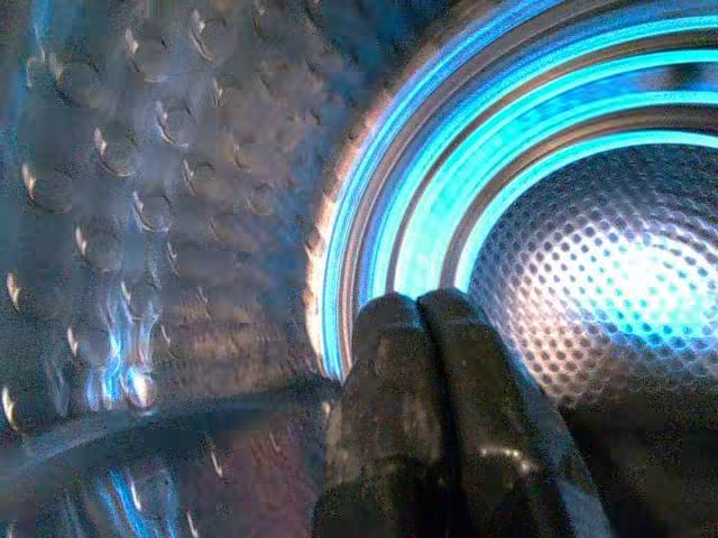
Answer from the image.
Tell me the distance from the camera to point (334, 423). Round it. Answer: 6 cm.
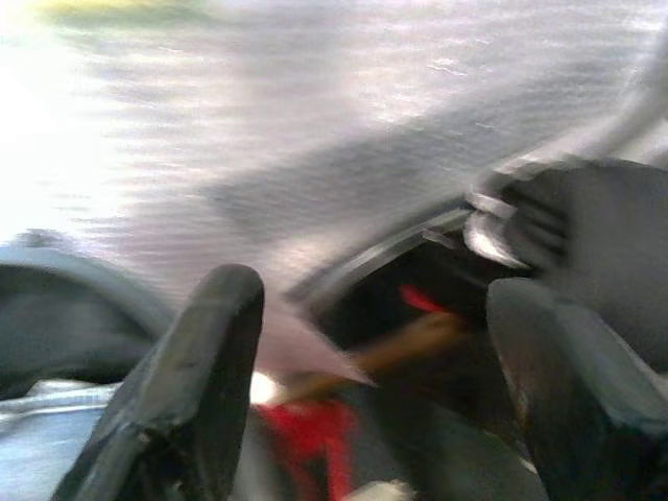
Tell me the distance from the camera to point (315, 172). Round it. Answer: 22 cm.
